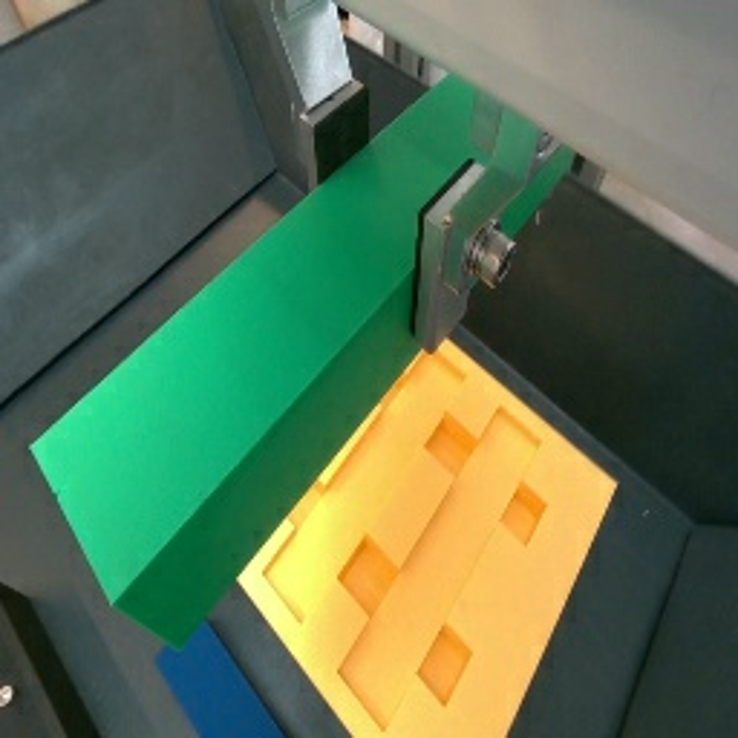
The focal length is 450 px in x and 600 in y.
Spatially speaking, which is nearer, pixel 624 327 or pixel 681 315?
pixel 681 315

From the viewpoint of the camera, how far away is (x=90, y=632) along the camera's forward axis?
350 millimetres

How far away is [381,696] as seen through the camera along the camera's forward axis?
29.5 centimetres

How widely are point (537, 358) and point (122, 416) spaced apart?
1.299 feet

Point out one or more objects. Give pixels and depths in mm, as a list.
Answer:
- board [462,549]: 336 mm

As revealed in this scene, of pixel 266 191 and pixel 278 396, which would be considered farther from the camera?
pixel 266 191

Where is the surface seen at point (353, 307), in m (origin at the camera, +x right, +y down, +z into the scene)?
(-0.002, -0.011, 0.111)

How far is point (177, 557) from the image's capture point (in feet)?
0.298

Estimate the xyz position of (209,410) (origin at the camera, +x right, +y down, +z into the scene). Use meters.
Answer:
(-0.033, 0.007, 0.098)

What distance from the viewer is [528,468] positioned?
0.352 meters

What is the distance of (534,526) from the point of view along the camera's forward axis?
0.357m

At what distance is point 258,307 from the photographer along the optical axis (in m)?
0.111

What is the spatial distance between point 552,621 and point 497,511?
0.068 metres

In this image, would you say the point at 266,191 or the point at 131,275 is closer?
the point at 131,275

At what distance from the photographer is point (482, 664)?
29.3cm

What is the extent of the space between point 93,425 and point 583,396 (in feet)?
1.334

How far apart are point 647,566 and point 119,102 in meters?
0.615

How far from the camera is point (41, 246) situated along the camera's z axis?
447 millimetres
